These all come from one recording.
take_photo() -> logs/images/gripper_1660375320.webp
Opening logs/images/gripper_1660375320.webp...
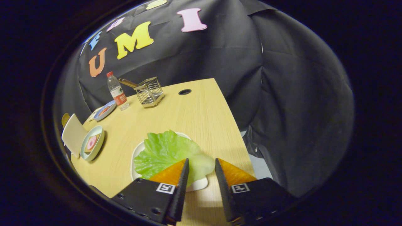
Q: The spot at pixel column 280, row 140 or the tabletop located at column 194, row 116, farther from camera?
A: the spot at pixel column 280, row 140
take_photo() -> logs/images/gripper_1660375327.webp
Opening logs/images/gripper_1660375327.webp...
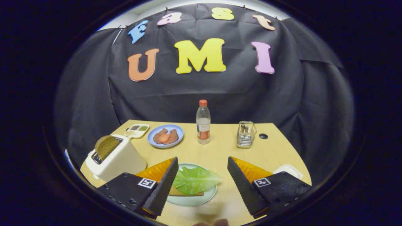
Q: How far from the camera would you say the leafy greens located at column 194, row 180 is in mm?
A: around 261 millimeters
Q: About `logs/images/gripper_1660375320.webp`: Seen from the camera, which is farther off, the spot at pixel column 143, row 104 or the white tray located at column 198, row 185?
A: the spot at pixel column 143, row 104
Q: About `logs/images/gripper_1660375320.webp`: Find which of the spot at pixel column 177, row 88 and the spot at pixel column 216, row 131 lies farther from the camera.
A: the spot at pixel column 177, row 88
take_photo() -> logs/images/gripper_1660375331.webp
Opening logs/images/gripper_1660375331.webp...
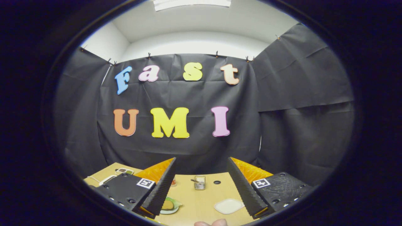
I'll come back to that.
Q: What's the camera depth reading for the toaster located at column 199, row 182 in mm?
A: around 536 millimeters
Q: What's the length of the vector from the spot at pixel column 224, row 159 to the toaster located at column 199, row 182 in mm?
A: around 446 millimeters
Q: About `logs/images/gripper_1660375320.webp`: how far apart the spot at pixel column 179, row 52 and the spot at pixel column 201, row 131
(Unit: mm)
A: around 622 millimeters
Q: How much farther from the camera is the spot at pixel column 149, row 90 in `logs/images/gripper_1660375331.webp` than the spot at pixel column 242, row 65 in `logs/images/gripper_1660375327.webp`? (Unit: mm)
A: 271 millimeters
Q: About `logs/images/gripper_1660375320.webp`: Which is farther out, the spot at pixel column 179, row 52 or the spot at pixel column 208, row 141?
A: the spot at pixel column 179, row 52
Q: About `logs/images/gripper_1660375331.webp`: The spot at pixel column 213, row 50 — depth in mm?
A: around 1002 millimeters
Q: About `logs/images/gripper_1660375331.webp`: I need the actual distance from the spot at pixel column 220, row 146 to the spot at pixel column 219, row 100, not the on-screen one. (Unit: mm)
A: around 502 millimeters
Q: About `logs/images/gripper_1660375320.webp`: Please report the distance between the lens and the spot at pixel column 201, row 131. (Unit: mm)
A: around 222 millimeters
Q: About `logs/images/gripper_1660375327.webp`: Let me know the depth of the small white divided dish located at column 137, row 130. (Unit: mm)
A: around 578 millimeters
